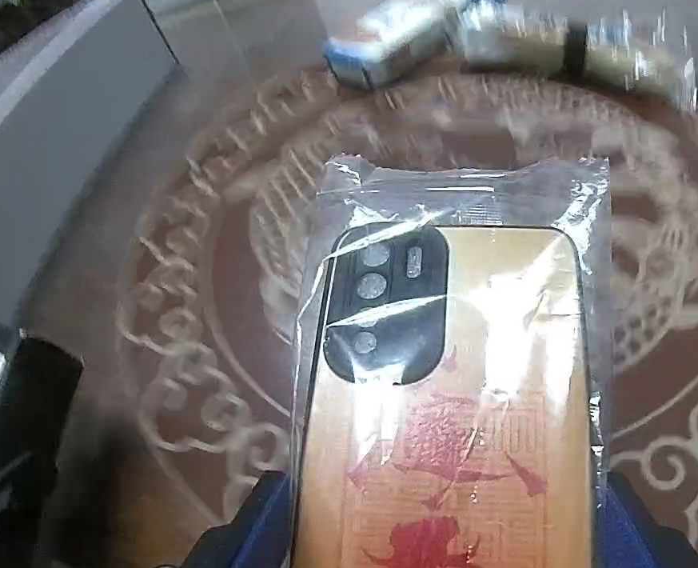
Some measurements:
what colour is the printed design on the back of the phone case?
the printed design is red.
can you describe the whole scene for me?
a phone case in a clear plastic sleeve lies in front of the camera, with shiny reflections across the plastic. under it is a brown surface with a pale swirly pattern. a few blurry items sit near the top, and there's something dark at the left edge.
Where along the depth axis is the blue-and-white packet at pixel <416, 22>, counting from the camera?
27.8 centimeters
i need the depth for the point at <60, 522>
18.9 centimeters
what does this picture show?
it shows a plastic-wrapped item on a brown surface with a decorative pattern, seen from above.
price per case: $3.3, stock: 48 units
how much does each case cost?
$3.3 per case
